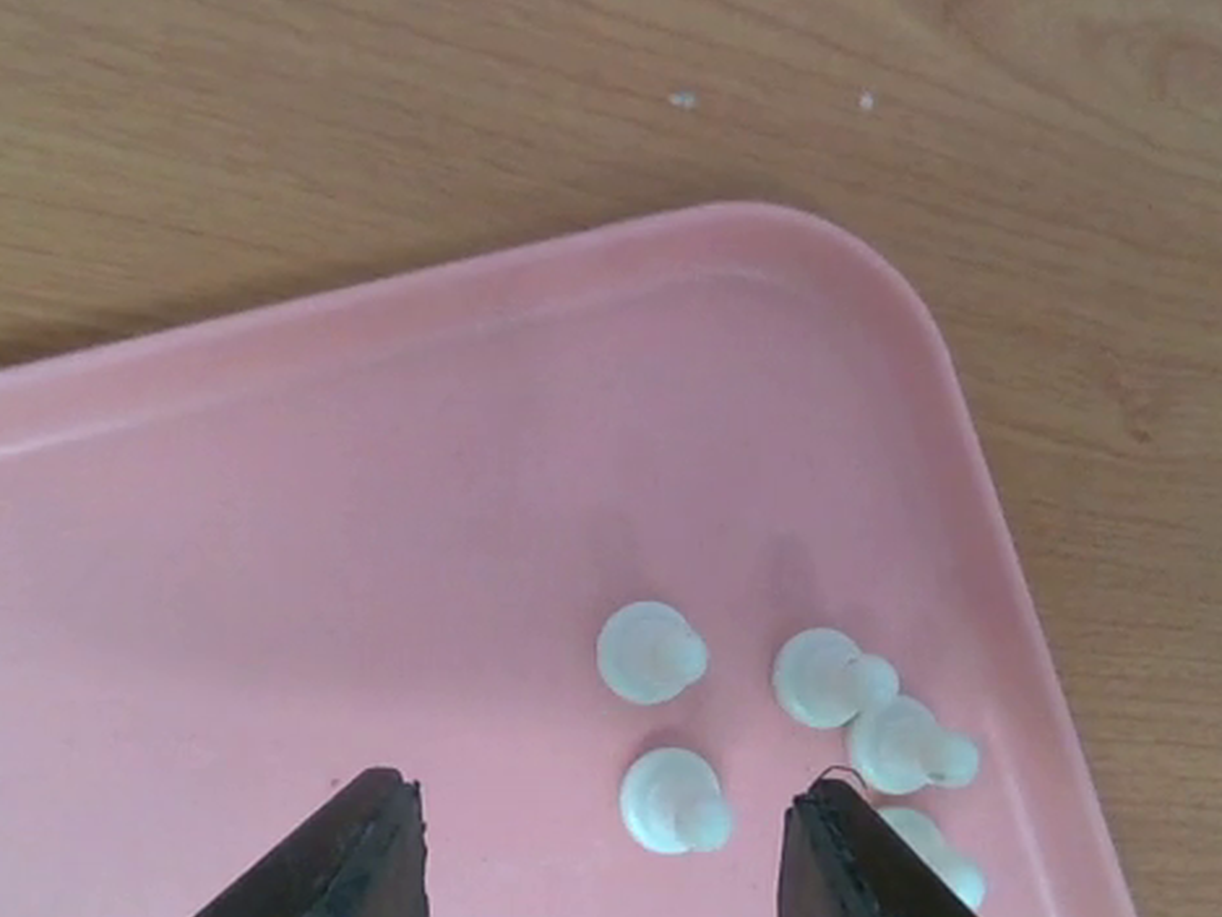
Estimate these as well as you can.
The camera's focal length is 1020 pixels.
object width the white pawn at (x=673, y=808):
16 mm
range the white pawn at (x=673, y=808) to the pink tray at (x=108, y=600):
89 mm
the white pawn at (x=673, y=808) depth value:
156 mm
